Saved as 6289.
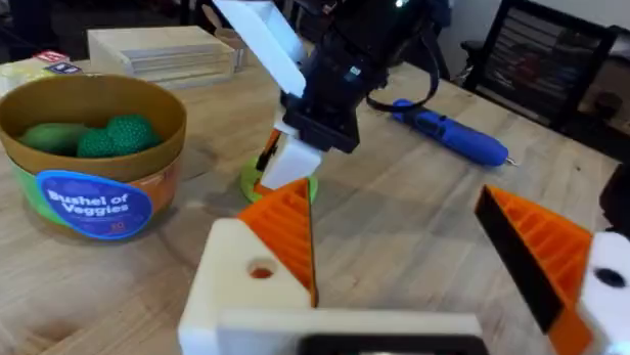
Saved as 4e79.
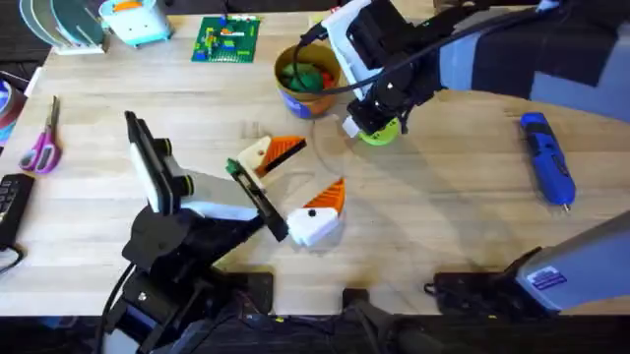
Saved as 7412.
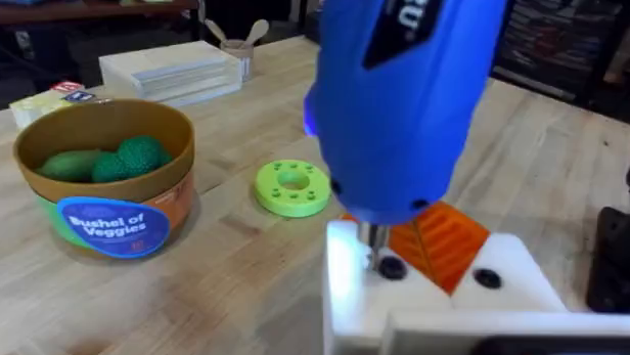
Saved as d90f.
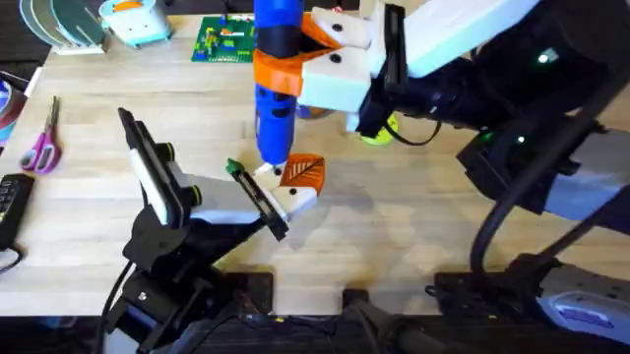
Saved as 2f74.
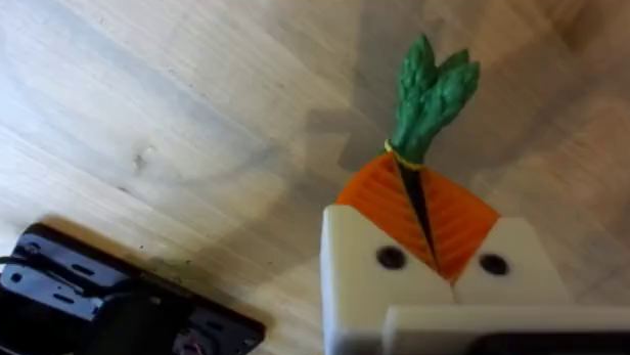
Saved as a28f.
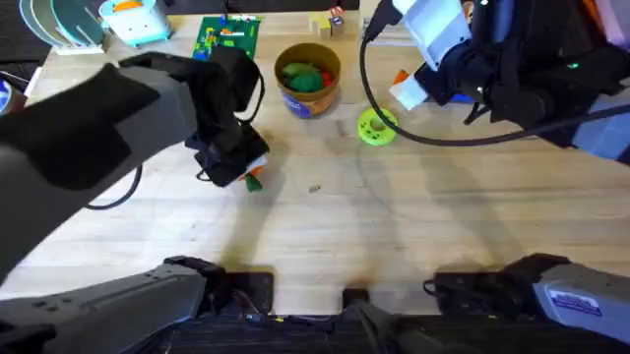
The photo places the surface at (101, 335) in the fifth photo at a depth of 25.1 cm.
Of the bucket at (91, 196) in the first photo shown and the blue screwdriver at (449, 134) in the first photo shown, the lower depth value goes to the bucket.
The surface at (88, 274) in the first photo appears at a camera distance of 29.6 cm.
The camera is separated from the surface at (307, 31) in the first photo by 91.8 cm.
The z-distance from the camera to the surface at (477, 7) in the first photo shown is 237.4 cm.
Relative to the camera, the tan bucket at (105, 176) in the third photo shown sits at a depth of 28.6 cm.
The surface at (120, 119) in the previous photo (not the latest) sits 21.7 cm from the camera.
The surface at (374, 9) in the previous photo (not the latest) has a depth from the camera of 18.8 cm.
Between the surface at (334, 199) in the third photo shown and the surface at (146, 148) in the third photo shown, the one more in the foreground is the surface at (146, 148) in the third photo shown.
